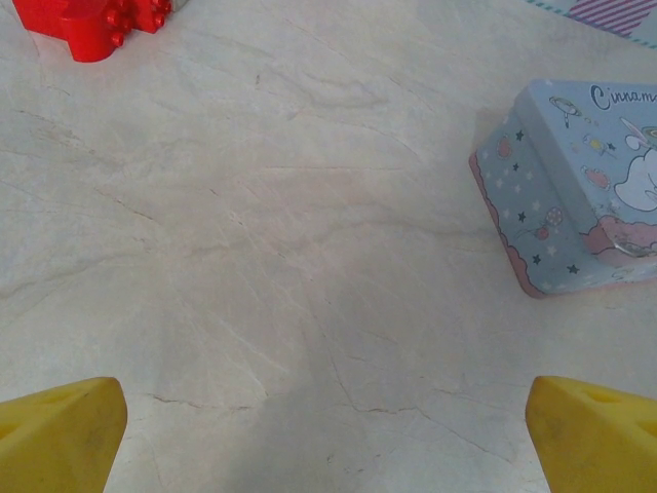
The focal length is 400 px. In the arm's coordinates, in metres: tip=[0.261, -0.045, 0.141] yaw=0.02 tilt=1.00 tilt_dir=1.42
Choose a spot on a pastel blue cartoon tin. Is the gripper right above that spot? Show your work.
Pastel blue cartoon tin: pixel (575, 196)
Spot straight below the gripper: (259, 442)
Gap right in the image ≈ 0.163 m
Gap up in the image ≈ 0.124 m
Image right, in the arm's axes = (cos(yaw), sin(yaw)) = (cos(0.02), sin(0.02)) = (1.000, 0.020)
Image up, in the arm's axes = (-sin(yaw), cos(yaw)) = (-0.020, 1.000)
Move = gap right × image right + gap up × image up = 0.163 × (1.000, 0.020) + 0.124 × (-0.020, 1.000) = (0.161, 0.127) m
New position = tip + move = (0.261, -0.045) + (0.161, 0.127) = (0.422, 0.082) m
Length of the move = √(0.161² + 0.127²) = 0.205 m
Lined up (within 0.02 m)? 0.205 ≥ 0.02, so no
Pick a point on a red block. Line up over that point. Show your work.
Red block: pixel (93, 21)
Spot straight below the gripper: (259, 442)
Gap right in the image ≈ -0.129 m
Gap up in the image ≈ 0.241 m
Image right, in the arm's axes = (cos(yaw), sin(yaw)) = (cos(0.02), sin(0.02)) = (1.000, 0.020)
Image up, in the arm's axes = (-sin(yaw), cos(yaw)) = (-0.020, 1.000)
Move = gap right × image right + gap up × image up = -0.129 × (1.000, 0.020) + 0.241 × (-0.020, 1.000) = (-0.134, 0.238) m
New position = tip + move = (0.261, -0.045) + (-0.134, 0.238) = (0.127, 0.193) m
Length of the move = √((-0.134)² + 0.238²) = 0.273 m
Lined up to begin with (within 0.02 m)? 0.273 ≥ 0.02, so no
